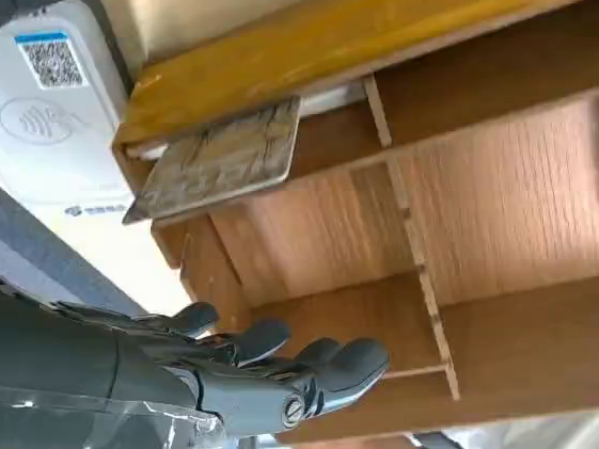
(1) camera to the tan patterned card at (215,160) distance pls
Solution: About 14.7 cm.
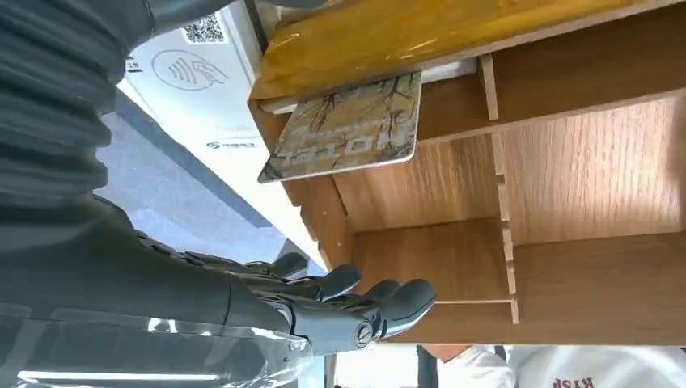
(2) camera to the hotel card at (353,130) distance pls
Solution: About 12.1 cm.
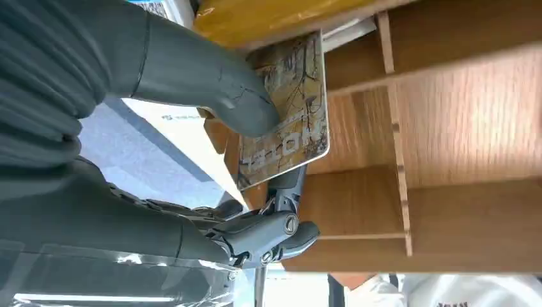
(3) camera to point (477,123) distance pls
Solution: About 18.1 cm.
